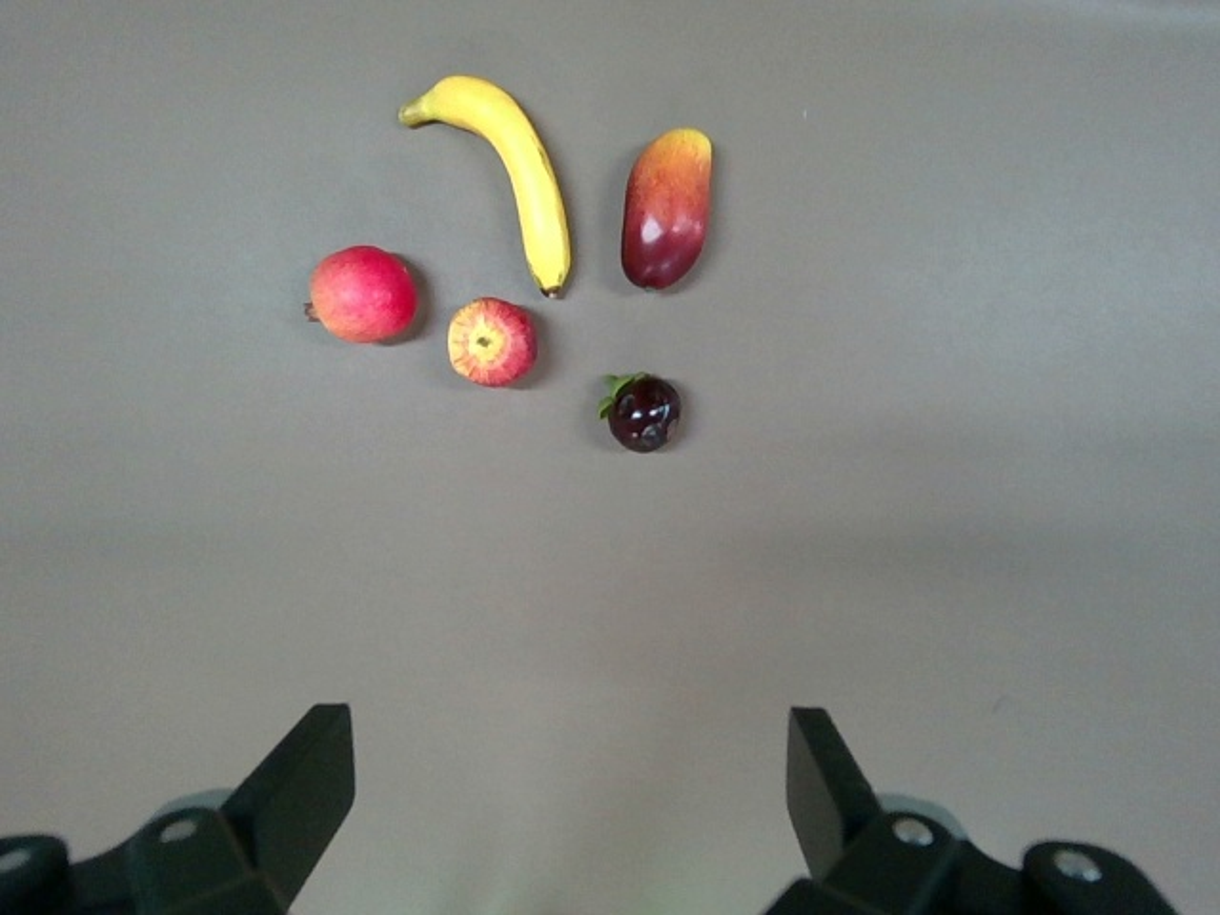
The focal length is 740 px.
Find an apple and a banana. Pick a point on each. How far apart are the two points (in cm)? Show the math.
Apple: at (490, 340), depth ≈ 55.9 cm
Banana: at (515, 162), depth ≈ 56.2 cm
Difference in the image plane ≈ 13.8 cm
Depth difference = 56.2 - 55.9 = 0.3 cm
Total distance = sqrt(difference in the image plane^2 + depth difference^2) = sqrt(13.8^2 + 0.3^2) = 13.8 cm
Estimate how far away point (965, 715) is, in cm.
65.2
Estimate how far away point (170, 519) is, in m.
0.661
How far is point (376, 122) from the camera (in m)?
0.599
